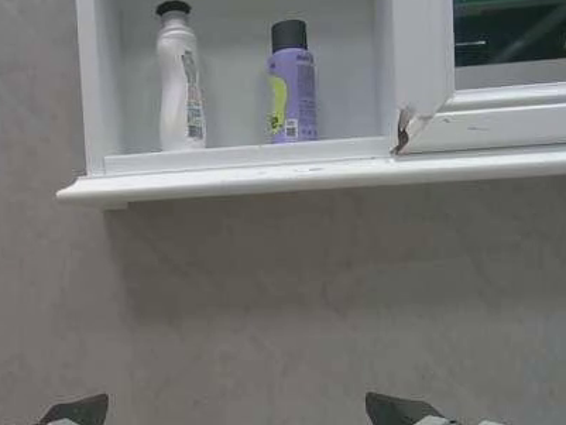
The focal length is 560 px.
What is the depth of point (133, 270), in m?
0.465
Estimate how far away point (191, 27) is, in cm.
41.0
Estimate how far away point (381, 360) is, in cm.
44.8
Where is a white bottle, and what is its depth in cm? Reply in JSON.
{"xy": [181, 78], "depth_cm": 39.5}
